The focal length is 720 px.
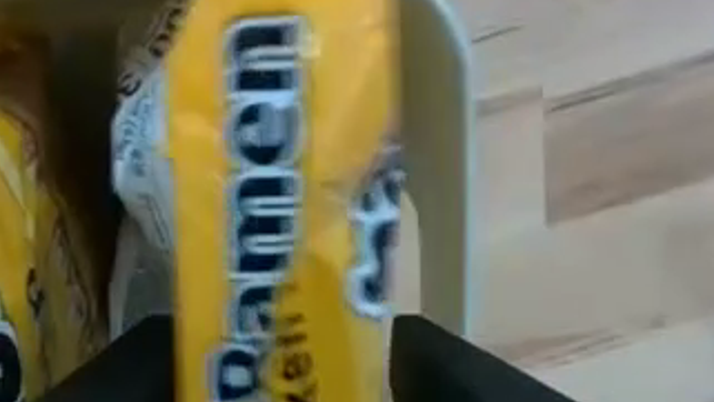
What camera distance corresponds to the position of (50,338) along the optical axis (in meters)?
0.10

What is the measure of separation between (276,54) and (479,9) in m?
0.14

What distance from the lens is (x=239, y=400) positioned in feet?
0.26

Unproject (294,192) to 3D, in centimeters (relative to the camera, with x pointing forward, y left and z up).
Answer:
(7.6, 0.7, 0.1)

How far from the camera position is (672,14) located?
235 millimetres

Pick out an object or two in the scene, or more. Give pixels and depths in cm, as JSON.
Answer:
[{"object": "yellow Maruchan packet", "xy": [285, 201], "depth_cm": 7.5}]

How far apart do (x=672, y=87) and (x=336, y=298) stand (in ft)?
0.64

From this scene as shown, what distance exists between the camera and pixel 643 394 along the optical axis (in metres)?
0.27

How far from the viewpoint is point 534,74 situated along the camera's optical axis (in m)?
0.22

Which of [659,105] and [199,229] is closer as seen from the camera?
[199,229]

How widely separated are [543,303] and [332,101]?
0.18 metres

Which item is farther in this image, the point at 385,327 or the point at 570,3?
the point at 570,3

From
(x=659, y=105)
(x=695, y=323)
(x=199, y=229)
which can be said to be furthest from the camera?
(x=695, y=323)

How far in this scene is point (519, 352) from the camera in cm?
24.1

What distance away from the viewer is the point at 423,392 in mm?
94

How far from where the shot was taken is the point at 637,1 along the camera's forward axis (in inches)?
8.98

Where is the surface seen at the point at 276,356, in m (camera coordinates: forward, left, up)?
(0.078, 0.009, -0.017)

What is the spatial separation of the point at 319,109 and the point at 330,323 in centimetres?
2.3
